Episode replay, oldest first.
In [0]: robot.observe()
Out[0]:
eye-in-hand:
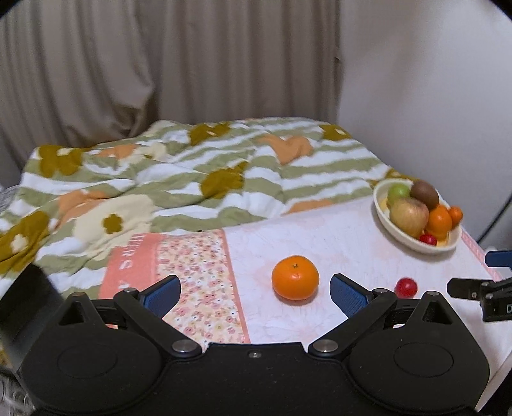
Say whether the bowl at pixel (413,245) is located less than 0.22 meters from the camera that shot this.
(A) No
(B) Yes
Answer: A
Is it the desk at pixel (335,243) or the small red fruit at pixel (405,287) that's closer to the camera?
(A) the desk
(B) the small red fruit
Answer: B
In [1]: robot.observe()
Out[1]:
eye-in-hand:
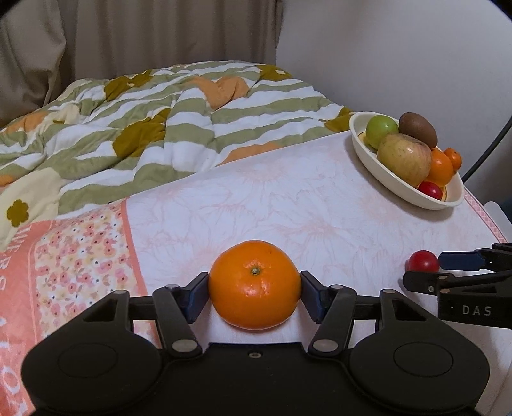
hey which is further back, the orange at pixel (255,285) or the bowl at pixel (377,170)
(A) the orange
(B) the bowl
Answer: B
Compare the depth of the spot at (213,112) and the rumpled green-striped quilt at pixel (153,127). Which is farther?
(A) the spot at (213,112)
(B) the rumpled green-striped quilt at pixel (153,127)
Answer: A
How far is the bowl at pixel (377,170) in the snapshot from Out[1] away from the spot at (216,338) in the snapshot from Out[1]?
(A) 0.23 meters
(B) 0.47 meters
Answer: A
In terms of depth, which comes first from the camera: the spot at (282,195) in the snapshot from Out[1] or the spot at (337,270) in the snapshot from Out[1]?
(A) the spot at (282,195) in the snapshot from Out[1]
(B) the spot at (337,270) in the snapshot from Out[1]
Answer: B
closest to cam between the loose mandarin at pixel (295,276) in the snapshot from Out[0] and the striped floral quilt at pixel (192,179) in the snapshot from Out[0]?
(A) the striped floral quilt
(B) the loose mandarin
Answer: B
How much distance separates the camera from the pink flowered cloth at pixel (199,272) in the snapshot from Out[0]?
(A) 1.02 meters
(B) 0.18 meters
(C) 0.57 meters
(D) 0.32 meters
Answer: D
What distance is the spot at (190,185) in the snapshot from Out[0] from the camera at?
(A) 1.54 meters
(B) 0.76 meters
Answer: B
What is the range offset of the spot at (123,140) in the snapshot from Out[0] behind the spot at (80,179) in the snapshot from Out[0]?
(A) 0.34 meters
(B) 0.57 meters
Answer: A
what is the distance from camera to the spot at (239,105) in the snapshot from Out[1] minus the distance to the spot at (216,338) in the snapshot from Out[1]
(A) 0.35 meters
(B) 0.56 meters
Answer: B
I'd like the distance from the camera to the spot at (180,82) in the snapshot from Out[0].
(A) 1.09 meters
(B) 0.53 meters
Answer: A
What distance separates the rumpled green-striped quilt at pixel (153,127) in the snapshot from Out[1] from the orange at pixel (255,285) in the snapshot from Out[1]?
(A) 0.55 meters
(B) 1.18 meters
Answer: A
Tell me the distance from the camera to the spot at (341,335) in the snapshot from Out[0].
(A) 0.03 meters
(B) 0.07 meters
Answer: B
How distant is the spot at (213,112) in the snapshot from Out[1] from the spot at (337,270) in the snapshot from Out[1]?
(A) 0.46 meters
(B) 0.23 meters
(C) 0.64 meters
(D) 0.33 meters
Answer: C
